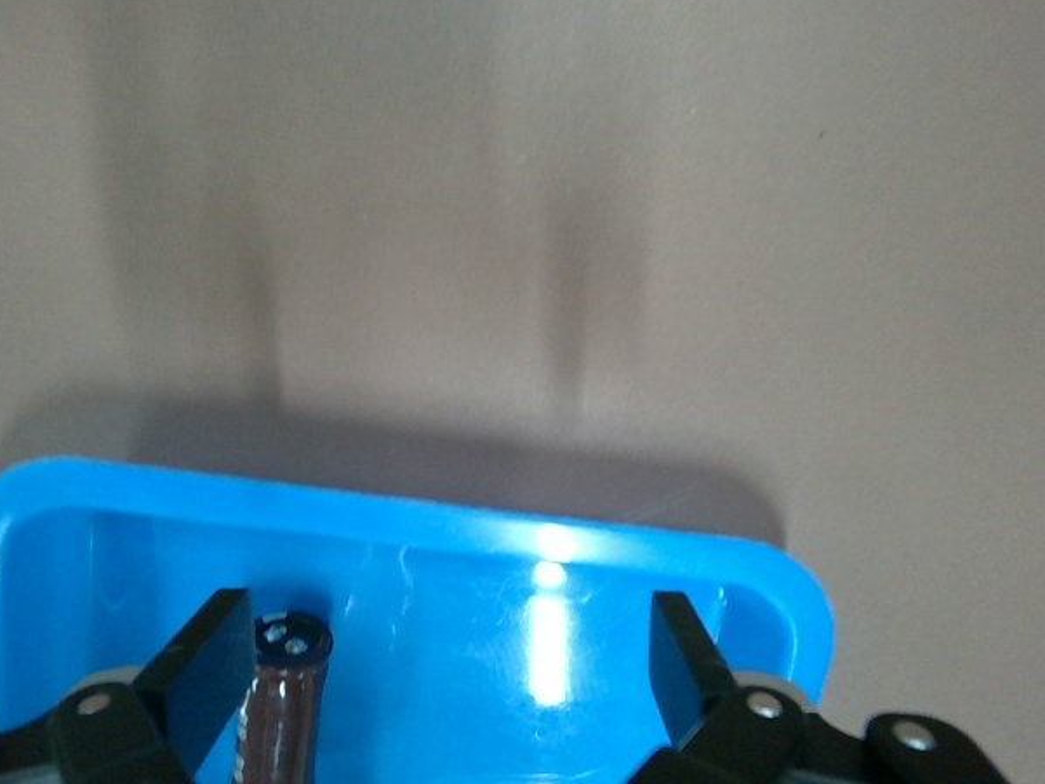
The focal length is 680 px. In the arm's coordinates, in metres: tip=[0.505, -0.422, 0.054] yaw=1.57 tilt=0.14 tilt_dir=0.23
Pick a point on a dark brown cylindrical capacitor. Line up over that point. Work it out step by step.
Dark brown cylindrical capacitor: pixel (277, 724)
Where the gripper would land: (457, 517)
Gap right in the picture ~ -0.058 m
Gap up in the picture ~ -0.055 m
Picture right, in the arm's axes = (cos(yaw), sin(yaw)) = (cos(1.57), sin(1.57)) = (0.001, 1.000)
Picture up, in the arm's axes = (-sin(yaw), cos(yaw)) = (-1.000, 0.001)
Move = gap right * picture right + gap up * picture up = -0.058 * (0.001, 1.000) + (-0.055) * (-1.000, 0.001) = (0.055, -0.058) m
Goal = tip + move = (0.505, -0.422) + (0.055, -0.058) = (0.560, -0.480) m
Distance to move = sqrt(0.055**2 + (-0.058)**2) = 0.080 m
Lined up before the move (within 0.02 m)? 0.080 >= 0.02, so no
